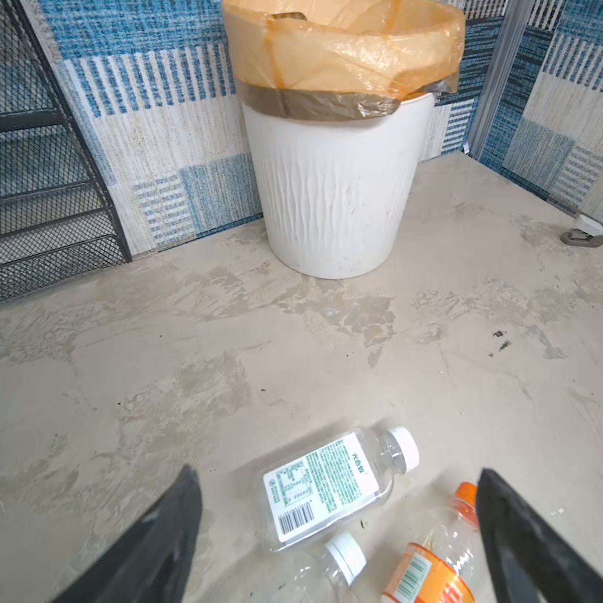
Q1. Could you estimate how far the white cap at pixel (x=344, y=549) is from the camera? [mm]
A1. 265 millimetres.

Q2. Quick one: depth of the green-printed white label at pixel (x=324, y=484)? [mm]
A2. 299 millimetres.

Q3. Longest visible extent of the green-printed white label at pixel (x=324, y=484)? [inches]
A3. 3.6 inches.

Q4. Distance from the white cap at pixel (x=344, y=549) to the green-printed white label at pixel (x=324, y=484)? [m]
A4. 0.048 metres.

